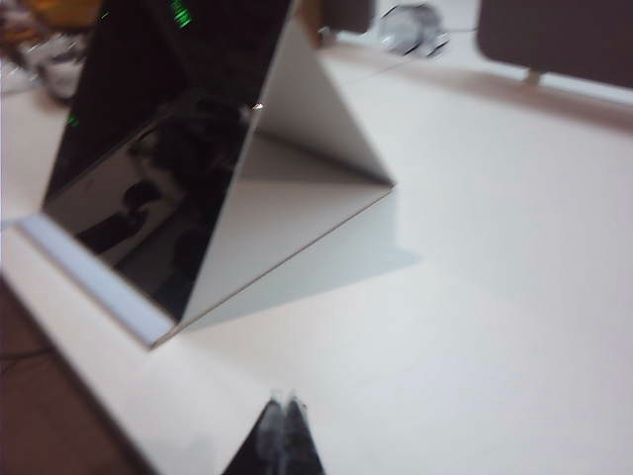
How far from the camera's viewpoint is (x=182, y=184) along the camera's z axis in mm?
309

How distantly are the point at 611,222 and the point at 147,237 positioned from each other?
1.204 feet

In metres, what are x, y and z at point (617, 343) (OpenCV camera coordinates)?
(0.175, 0.064, 0.268)

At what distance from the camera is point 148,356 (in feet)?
0.852

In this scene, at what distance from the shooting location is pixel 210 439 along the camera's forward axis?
0.219 meters

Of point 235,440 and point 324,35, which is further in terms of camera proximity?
point 324,35

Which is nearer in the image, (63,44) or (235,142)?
(235,142)

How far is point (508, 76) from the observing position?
0.693 metres

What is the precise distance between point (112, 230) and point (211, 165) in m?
0.105

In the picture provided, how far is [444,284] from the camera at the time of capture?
309mm

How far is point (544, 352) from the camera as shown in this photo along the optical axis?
26.2 cm

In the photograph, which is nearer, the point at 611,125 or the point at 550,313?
the point at 550,313

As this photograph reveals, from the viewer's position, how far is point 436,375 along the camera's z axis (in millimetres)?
249

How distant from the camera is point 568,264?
328mm

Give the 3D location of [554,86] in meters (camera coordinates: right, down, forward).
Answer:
(0.335, -0.216, 0.653)

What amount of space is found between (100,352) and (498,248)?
28.0 centimetres

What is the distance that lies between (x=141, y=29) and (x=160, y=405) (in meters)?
0.248

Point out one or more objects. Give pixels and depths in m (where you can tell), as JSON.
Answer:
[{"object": "mirror", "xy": [149, 148]}, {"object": "table", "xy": [475, 248], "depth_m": 0.342}]
